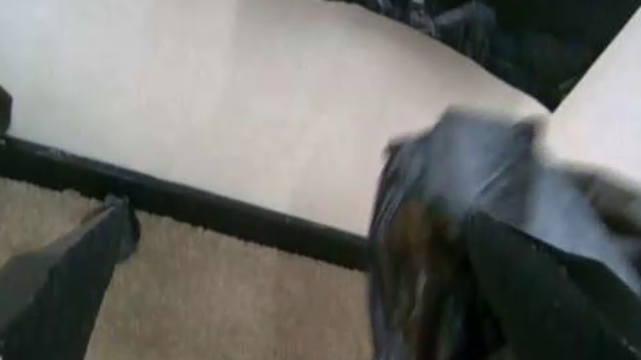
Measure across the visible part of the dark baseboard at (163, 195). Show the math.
Actual size ≈ 3.9 cm
Edges: (158, 215), (167, 183)
Apparent size = √((167 − 158)² + (215 − 183)²) = 33 px
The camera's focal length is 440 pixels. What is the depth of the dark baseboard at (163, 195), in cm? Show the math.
Depth = focal length × actual size / apparent size = 440 × 3.9 / 33 = 52.0 cm
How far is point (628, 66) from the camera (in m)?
0.43
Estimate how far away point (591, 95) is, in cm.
45.5
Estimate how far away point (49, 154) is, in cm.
49.7
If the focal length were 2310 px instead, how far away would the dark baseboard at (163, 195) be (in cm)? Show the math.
Depth = focal length × actual size / apparent size = 2310 × 3.9 / 33 = 273.0 cm
